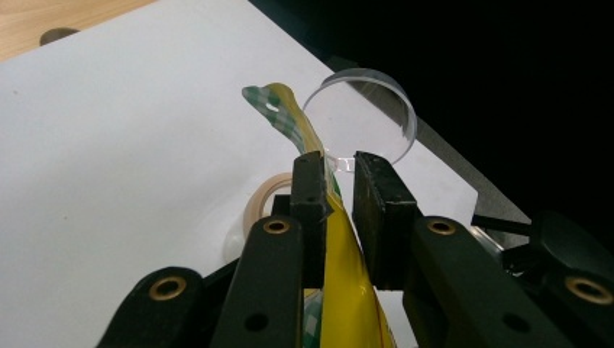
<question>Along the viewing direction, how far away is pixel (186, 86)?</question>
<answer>Roughly 35.0 cm from the viewpoint.</answer>
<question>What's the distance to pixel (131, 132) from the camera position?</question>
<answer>Close to 30.0 cm.</answer>
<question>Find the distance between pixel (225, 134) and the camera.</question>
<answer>Close to 34.3 cm.</answer>
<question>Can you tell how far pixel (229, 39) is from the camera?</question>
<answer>41.0 cm or so.</answer>
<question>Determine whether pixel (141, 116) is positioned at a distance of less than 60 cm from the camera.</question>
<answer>yes</answer>
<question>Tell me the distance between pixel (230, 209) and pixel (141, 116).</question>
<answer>It's about 12.9 cm.</answer>
